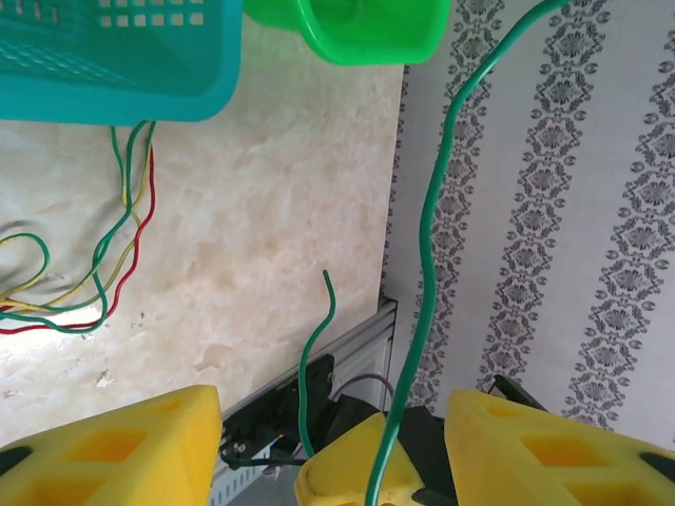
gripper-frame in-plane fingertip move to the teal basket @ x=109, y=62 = left 13.3 centimeters, up 6.8 centimeters
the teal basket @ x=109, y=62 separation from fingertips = 24.8 centimeters
